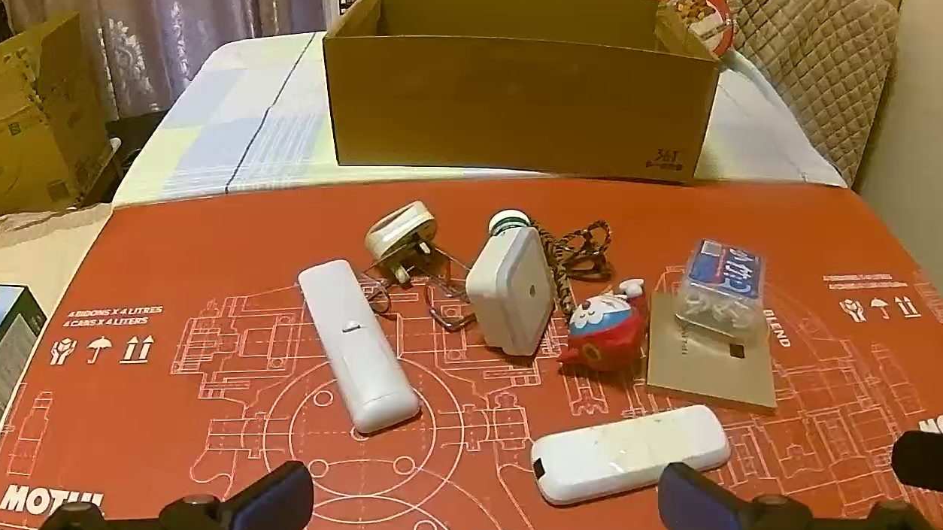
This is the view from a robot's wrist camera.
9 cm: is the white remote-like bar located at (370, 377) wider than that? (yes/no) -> No.
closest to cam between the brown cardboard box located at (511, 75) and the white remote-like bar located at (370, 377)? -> The white remote-like bar.
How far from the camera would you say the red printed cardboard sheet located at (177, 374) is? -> 327 mm.
